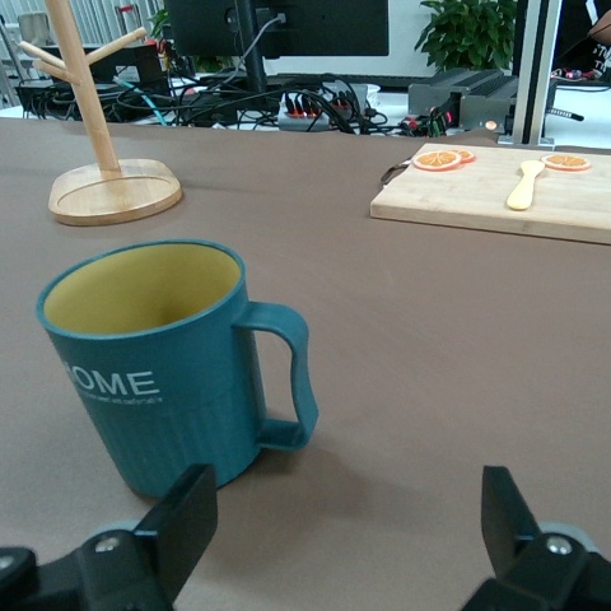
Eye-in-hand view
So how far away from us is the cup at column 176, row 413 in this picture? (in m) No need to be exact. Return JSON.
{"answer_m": 0.20}

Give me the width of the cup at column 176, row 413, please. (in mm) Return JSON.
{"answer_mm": 90}

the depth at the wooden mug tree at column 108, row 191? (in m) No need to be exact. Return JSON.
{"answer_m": 0.56}

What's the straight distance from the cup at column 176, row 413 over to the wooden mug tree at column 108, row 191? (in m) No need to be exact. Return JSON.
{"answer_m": 0.47}

